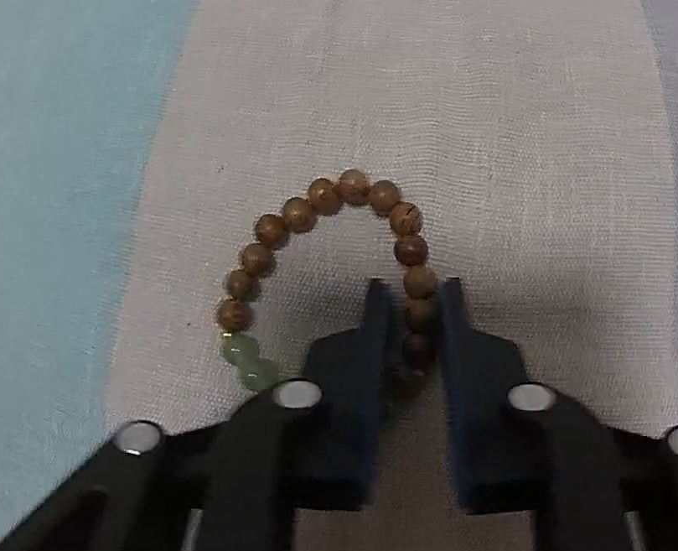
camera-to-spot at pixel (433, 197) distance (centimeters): 12.7
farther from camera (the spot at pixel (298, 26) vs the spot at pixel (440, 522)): spot at pixel (298, 26)
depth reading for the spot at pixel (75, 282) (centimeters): 14.0
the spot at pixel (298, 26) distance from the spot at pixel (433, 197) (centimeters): 7.1
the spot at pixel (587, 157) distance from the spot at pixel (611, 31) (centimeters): 4.7
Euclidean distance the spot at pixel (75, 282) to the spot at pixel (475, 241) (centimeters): 11.4
